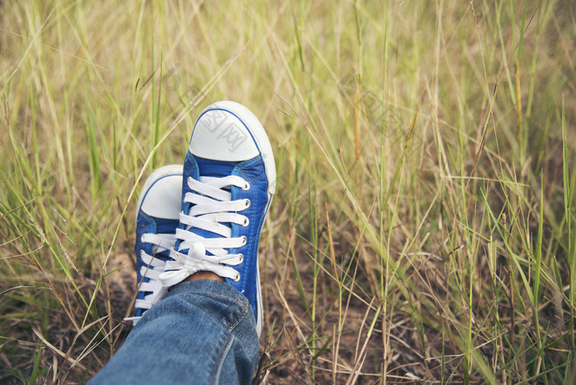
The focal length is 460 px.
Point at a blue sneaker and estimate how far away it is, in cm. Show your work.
Position in the image: (224, 201)
Edge pixels: (230, 101), (258, 335)
Size in pixels = sqrt((258 - 230)**2 + (335 - 101)**2) = 236 px
Real size ~ 27.4 cm
Distance from the camera = focal length * real size / size in pixels = 460 * 27.4 / 236 = 53.4 cm
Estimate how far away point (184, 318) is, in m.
0.400
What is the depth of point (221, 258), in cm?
49.3
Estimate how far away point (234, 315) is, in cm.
43.5
